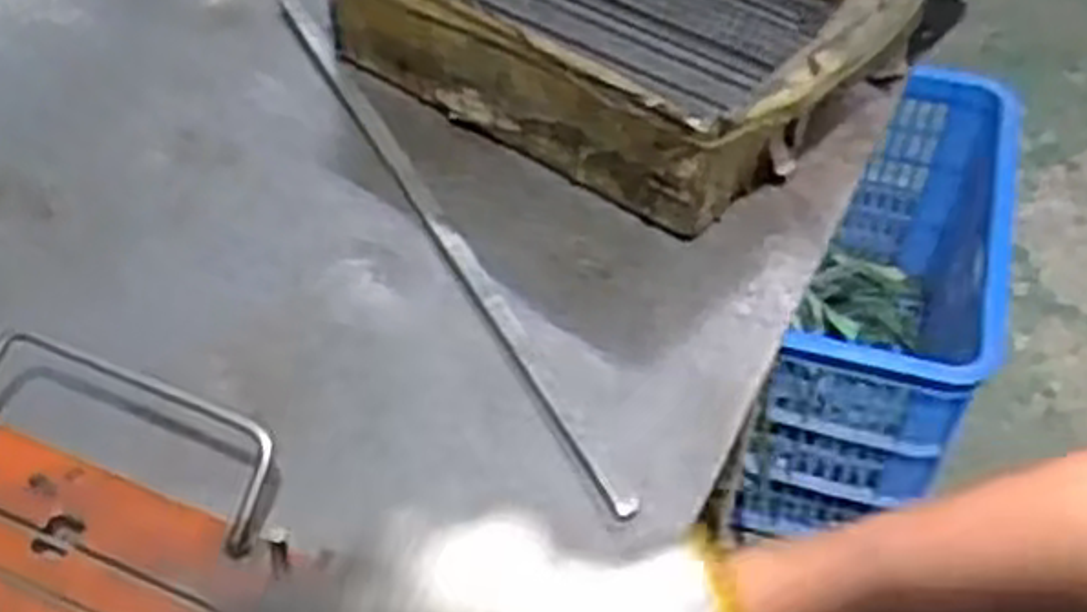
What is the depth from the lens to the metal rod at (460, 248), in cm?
61.0
